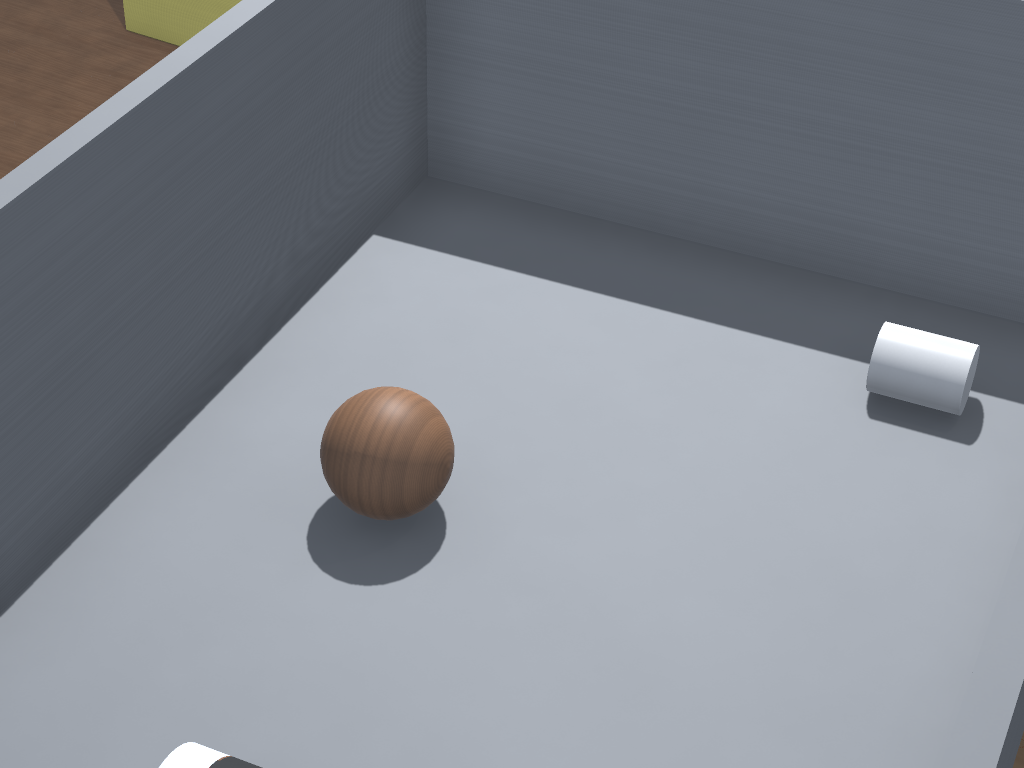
<question>open gripper how much for the cylinder, in metres?</question>
<answer>about 0.033 m</answer>
<question>Ignore everything else; how wide is the ball, in metres?</question>
<answer>about 0.055 m</answer>
<question>Determine the length of the cylinder. In metres, please.</question>
<answer>about 0.046 m</answer>
<question>Can you tell how far the ball is from the camera, in metres?</question>
<answer>about 0.747 m</answer>
